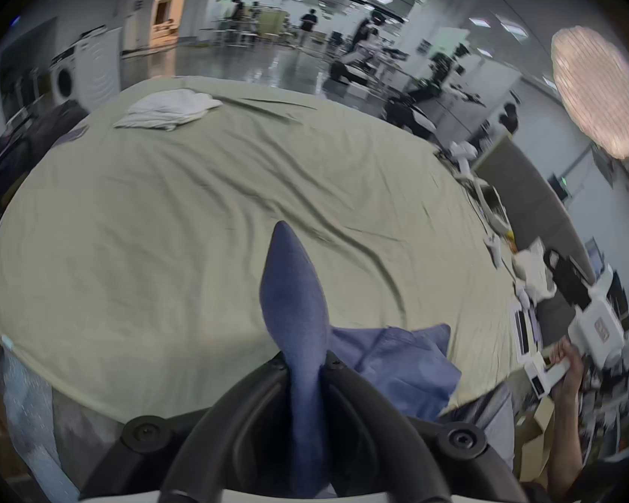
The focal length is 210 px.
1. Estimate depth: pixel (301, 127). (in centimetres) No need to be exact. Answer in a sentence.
It's roughly 55 centimeters from the lens.
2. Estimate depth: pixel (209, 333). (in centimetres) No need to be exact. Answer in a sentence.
It's roughly 22 centimeters from the lens.
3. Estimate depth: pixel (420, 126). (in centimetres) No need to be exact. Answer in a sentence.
It's roughly 209 centimeters from the lens.
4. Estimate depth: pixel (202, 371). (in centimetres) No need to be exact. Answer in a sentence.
It's roughly 20 centimeters from the lens.
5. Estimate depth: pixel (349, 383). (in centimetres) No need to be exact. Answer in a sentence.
It's roughly 7 centimeters from the lens.
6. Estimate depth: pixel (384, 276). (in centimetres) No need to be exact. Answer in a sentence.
It's roughly 36 centimeters from the lens.
